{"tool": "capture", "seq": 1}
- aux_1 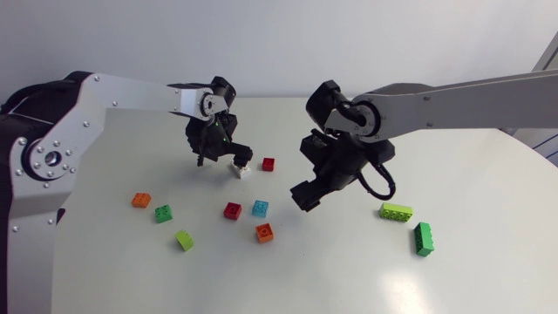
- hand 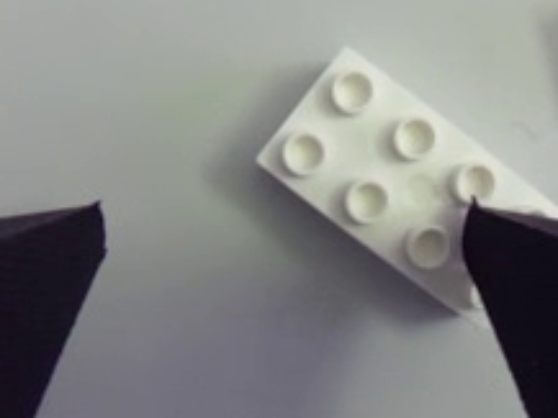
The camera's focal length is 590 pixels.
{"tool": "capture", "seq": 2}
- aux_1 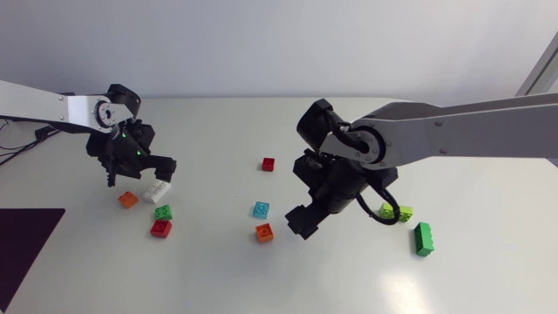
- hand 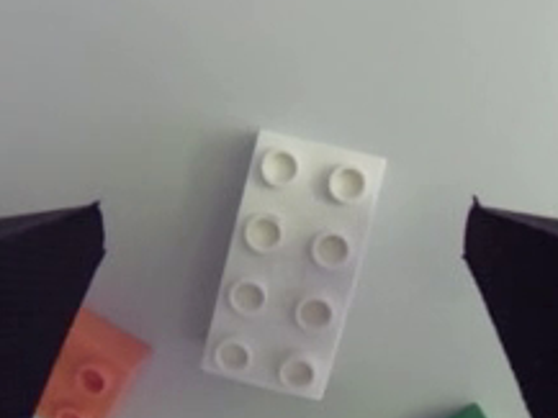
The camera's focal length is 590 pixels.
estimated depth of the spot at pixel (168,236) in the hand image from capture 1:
5.6 in.
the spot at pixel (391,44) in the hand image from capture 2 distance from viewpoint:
6.0 in.
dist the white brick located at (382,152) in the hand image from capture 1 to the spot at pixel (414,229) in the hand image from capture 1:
0.7 in.
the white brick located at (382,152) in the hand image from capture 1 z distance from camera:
4.7 in.
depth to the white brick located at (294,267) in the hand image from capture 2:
5.9 in.
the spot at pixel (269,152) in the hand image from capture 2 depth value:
5.7 in.
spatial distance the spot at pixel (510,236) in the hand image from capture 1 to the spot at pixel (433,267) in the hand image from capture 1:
0.9 in.
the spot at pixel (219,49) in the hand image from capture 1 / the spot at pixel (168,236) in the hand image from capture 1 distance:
1.9 in.
